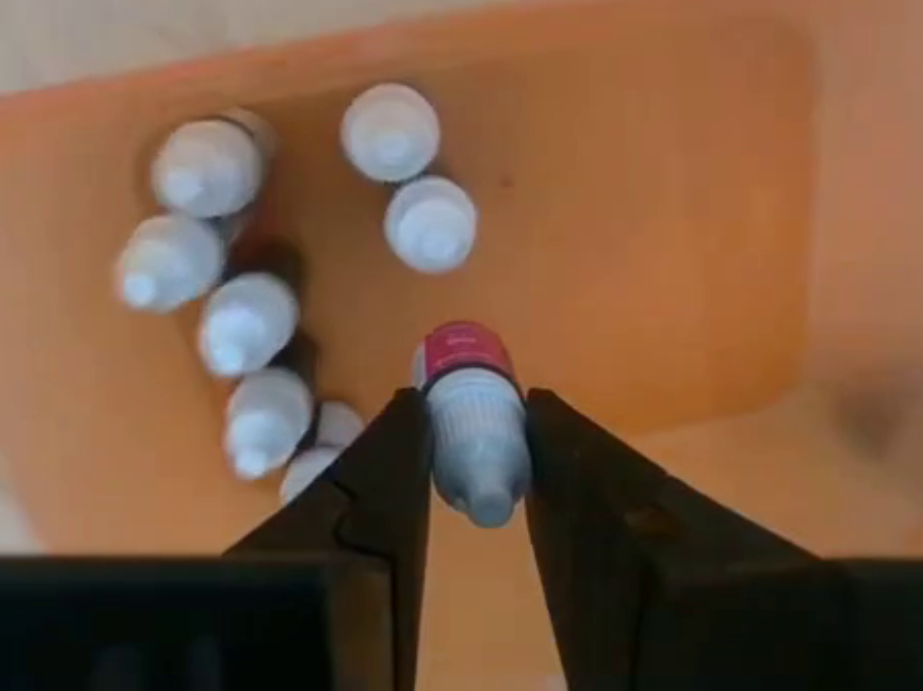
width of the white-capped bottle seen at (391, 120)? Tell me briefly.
Edge to edge, the white-capped bottle seen at (391, 120) spans 1.8 cm.
